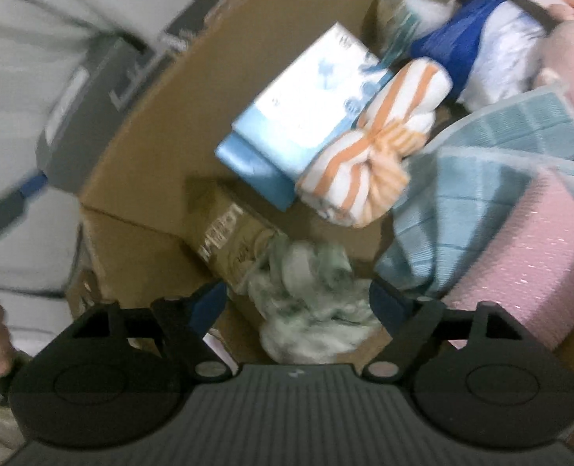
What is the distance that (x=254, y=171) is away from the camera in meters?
0.213

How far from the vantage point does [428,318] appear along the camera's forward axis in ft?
0.261

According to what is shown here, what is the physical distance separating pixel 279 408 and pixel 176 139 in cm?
20.8

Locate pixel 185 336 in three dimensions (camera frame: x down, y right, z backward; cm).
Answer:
(2.9, -2.8, -7.4)

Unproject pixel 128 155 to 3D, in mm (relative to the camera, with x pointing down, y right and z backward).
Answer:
(-55, -114, -182)

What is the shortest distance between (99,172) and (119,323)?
142 mm

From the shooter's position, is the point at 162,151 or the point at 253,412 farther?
the point at 162,151

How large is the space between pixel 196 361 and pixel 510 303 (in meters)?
0.145

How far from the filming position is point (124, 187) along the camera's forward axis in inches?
7.60

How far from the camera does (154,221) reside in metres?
0.232

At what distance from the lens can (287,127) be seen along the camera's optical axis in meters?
0.205

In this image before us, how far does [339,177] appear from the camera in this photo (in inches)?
7.12

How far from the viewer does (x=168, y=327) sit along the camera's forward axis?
0.077m

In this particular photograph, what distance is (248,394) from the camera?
51 mm

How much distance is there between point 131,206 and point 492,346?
0.235 m

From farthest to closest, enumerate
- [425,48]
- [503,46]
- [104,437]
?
[425,48] > [503,46] > [104,437]

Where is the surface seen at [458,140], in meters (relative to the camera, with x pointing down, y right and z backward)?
(-0.055, 0.102, -0.145)

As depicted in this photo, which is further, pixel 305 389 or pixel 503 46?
pixel 503 46

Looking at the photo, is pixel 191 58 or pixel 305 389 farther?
pixel 191 58

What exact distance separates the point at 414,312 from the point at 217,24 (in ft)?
0.741

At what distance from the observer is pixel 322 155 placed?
186 millimetres

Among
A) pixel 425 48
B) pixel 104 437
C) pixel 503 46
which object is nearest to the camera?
pixel 104 437
